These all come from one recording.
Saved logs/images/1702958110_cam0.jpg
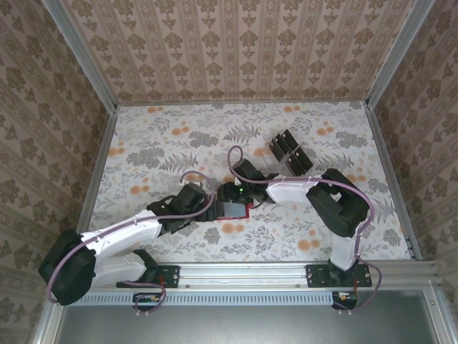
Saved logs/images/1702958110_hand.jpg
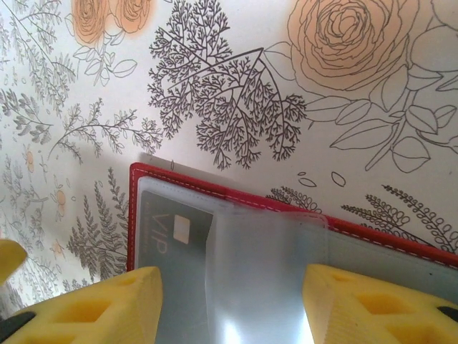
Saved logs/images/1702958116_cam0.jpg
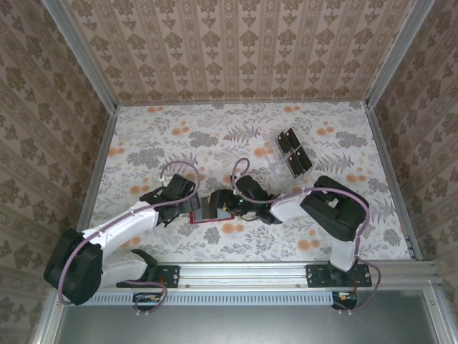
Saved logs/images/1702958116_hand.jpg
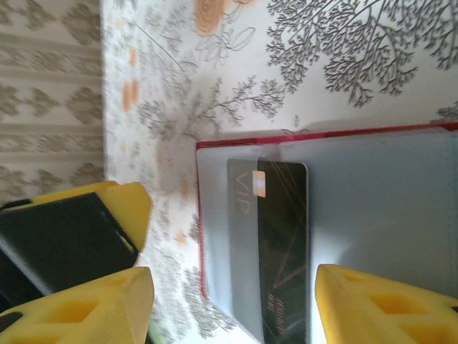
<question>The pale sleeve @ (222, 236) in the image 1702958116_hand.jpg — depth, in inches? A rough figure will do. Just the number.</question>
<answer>6</answer>
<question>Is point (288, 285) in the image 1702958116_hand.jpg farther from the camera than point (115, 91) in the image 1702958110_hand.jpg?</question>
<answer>No.</answer>
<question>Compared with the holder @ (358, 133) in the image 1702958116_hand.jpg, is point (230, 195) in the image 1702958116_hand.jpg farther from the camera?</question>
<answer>Yes.</answer>
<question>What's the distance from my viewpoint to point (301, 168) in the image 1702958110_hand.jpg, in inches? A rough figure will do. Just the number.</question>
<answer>4</answer>
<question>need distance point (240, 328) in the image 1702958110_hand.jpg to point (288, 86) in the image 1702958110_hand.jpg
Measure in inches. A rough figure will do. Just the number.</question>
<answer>3</answer>
